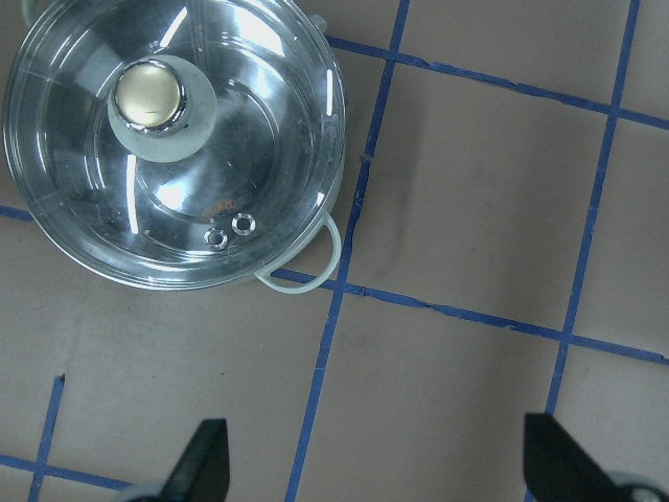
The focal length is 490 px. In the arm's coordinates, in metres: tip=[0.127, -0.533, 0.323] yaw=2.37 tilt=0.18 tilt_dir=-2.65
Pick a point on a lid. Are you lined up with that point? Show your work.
Lid: pixel (175, 126)
Going straight down, the gripper lands at: (334, 332)
Gap right in the image ~ -0.101 m
Gap up in the image ~ 0.145 m
Image right, in the arm's axes = (cos(yaw), sin(yaw)) = (cos(2.37), sin(2.37)) = (-0.717, 0.697)
Image up, in the arm's axes = (-sin(yaw), cos(yaw)) = (-0.697, -0.717)
Move = gap right * image right + gap up * image up = -0.101 * (-0.717, 0.697) + 0.145 * (-0.697, -0.717) = (-0.029, -0.174) m
Goal = tip + move = (0.127, -0.533) + (-0.029, -0.174) = (0.098, -0.707) m
Length of the move = sqrt((-0.029)**2 + (-0.174)**2) = 0.176 m
Lined up (within 0.02 m)? 0.176 >= 0.02, so no
